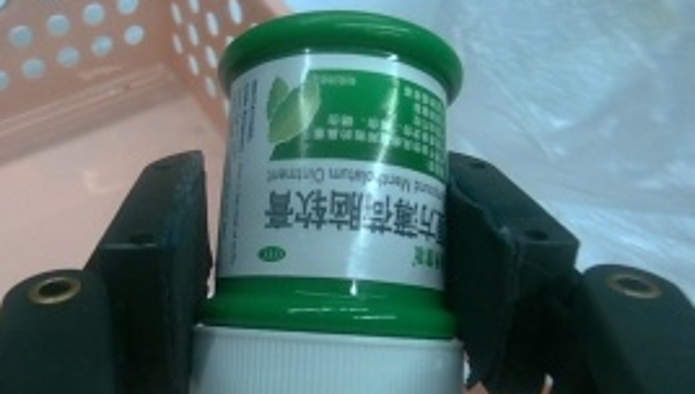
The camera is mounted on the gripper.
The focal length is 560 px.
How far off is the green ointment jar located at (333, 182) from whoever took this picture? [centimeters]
Somewhere near 8.6 centimeters.
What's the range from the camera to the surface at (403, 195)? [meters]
It's about 0.090 meters away.
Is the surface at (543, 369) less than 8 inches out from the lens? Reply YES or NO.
YES
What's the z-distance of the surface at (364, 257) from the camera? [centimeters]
Approximately 8.5 centimeters.
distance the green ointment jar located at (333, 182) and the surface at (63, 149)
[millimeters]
It's about 185 millimeters.
